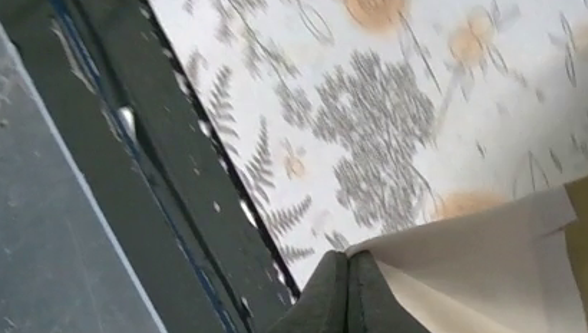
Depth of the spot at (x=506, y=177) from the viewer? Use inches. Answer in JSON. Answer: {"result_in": 9}
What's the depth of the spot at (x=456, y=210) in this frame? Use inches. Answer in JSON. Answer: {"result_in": 10}
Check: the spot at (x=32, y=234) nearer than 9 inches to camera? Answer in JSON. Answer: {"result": false}
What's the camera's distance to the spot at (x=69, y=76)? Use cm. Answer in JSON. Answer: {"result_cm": 37}
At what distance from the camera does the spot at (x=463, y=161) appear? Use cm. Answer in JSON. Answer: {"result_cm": 24}
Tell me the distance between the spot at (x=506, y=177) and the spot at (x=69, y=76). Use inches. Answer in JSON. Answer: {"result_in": 10}
